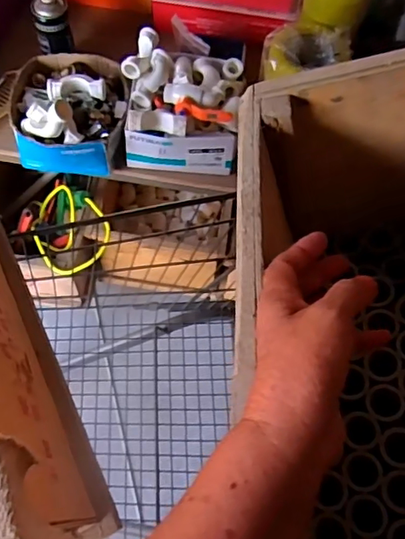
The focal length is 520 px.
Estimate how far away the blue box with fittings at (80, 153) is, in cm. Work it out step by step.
Edges: (68, 53), (68, 173)
True size ≈ 21.4 cm
Apparent size = 173 - 53 = 120 px
Depth = focal length × true size / apparent size = 520 × 21.4 / 120 = 92.7 cm
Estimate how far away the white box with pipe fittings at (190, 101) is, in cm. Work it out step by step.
Edges: (150, 27), (150, 169)
True size ≈ 26.0 cm
Apparent size = 169 - 27 = 142 px
Depth = focal length × true size / apparent size = 520 × 26.0 / 142 = 95.2 cm
